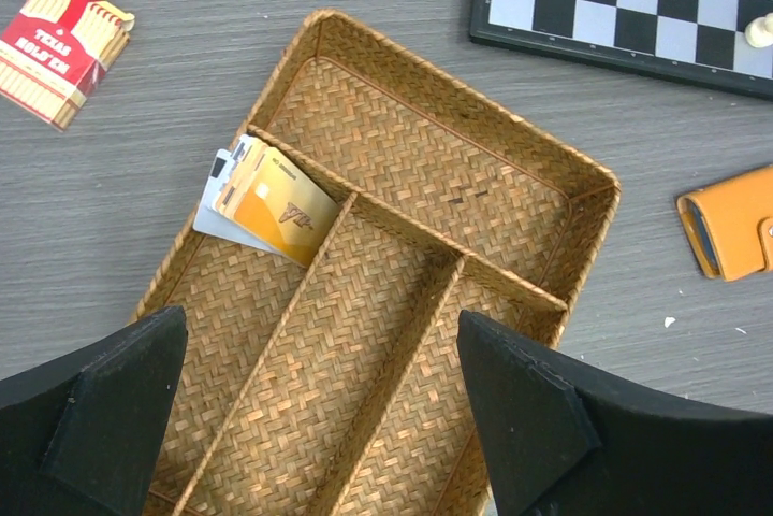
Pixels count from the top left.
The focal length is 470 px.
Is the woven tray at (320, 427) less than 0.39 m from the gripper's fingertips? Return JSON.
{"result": true}

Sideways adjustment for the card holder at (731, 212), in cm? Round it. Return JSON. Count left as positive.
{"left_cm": -33}

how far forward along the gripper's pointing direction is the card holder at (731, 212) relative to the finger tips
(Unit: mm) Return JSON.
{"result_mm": 187}

